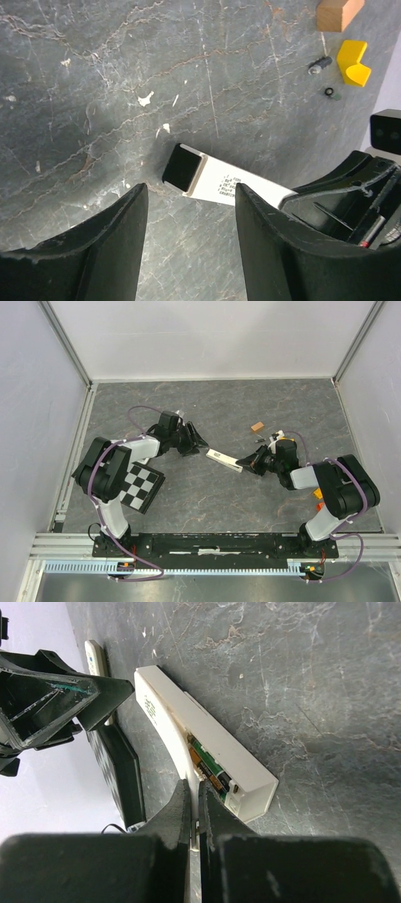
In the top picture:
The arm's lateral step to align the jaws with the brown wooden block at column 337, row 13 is 13.2 centimetres to the right.
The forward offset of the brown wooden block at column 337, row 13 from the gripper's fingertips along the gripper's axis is 17.4 centimetres.
